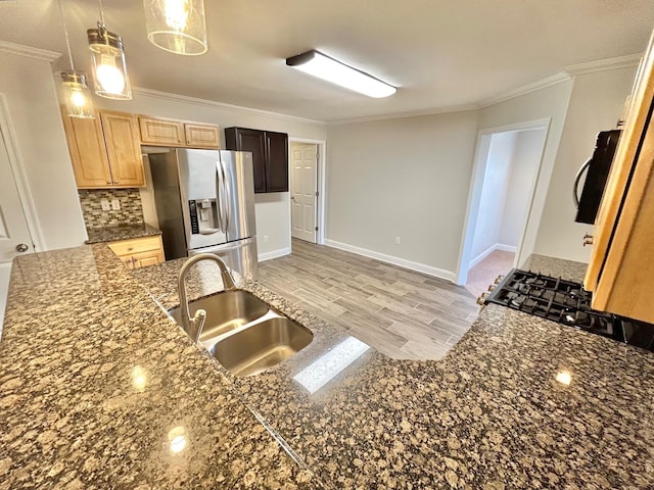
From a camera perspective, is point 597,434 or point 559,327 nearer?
point 597,434

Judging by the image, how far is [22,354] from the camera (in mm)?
744

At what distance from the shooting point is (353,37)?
5.57 feet

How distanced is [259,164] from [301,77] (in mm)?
1816

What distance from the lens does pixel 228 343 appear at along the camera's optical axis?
1.15m

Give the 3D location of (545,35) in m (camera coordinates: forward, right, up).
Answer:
(1.62, 1.36, 1.31)

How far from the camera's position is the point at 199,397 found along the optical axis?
0.60 m

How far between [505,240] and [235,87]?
5677 millimetres

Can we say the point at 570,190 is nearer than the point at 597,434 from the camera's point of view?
No

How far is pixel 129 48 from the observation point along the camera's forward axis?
1909mm

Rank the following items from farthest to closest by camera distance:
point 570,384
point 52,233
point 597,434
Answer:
point 52,233, point 570,384, point 597,434

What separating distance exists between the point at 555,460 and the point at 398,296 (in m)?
2.91

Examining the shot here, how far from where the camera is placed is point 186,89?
9.55 ft

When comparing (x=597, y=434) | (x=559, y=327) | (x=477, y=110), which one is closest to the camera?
(x=597, y=434)

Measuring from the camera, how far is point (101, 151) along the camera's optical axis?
8.39ft

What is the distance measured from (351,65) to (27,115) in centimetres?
260

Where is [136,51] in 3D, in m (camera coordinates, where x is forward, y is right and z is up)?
(1.96, -1.44, 1.46)

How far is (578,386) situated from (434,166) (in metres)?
3.54

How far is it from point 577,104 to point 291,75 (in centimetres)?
245

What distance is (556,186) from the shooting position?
234cm

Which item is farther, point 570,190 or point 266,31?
point 570,190

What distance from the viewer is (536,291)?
1.39m

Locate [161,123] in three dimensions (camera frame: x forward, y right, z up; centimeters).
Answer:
(291, -184, 137)
